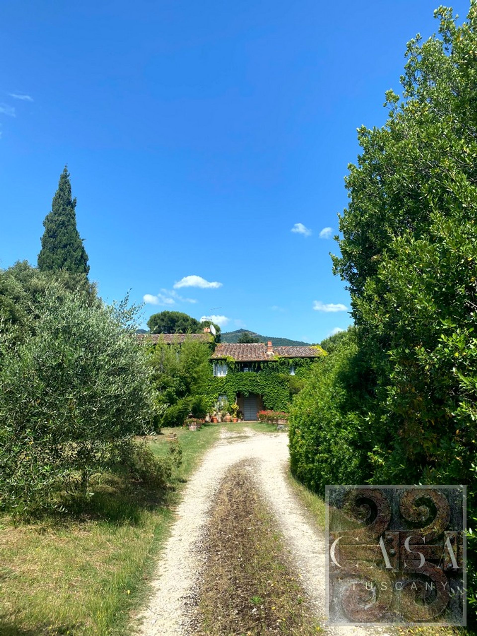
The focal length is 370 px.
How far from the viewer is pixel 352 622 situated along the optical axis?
195 inches

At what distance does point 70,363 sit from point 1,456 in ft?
7.03

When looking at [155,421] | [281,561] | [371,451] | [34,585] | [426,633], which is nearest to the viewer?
[426,633]

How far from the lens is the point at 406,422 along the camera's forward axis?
5.45 meters

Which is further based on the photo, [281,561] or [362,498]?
[362,498]

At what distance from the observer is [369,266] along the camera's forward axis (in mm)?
9820

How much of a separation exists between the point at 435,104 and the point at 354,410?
301 inches

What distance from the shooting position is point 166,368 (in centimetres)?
2991

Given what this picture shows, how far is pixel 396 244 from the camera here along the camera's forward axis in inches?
255

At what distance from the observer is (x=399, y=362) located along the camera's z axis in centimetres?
572

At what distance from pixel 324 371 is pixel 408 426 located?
7876mm

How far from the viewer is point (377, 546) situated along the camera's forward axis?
6.94 metres

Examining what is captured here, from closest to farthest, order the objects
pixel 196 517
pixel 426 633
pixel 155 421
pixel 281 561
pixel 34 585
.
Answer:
pixel 426 633
pixel 34 585
pixel 281 561
pixel 196 517
pixel 155 421

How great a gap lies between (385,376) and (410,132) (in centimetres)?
581

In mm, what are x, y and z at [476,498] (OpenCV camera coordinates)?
(2688, 2044, 4160)

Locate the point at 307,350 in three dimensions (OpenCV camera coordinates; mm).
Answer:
(7628, 3534, 40406)

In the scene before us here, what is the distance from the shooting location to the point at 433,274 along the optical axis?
5.02 metres

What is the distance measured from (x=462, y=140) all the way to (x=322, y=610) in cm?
772

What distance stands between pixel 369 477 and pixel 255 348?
34.1 meters

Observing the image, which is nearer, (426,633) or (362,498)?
(426,633)

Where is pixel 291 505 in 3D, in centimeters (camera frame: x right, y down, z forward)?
(148, 527, 1032)

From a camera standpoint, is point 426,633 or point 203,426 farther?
point 203,426

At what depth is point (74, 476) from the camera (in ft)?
26.7
